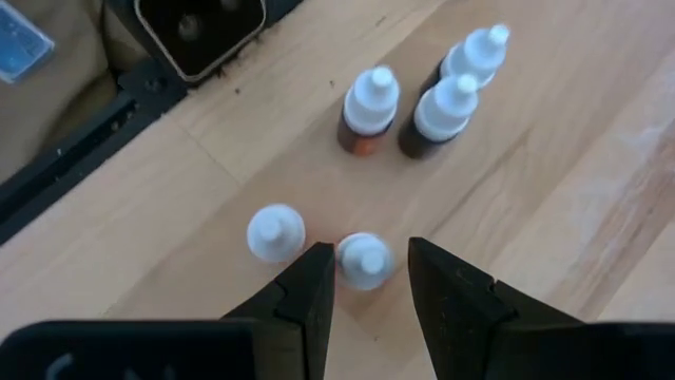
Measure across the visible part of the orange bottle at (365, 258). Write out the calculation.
Real size: about 2.0 cm
Edge pixels: (365, 232), (365, 290)
Size in pixels = 290 - 232 = 58 px
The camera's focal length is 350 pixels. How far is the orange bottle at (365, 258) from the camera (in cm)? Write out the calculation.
Distance from the camera = focal length * real size / size in pixels = 350 * 2.0 / 58 = 12.1 cm
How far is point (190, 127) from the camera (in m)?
0.140
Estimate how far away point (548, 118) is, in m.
0.155
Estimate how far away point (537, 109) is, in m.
0.156
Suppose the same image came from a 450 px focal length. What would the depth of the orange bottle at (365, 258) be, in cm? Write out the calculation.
Distance from the camera = focal length * real size / size in pixels = 450 * 2.0 / 58 = 15.5 cm
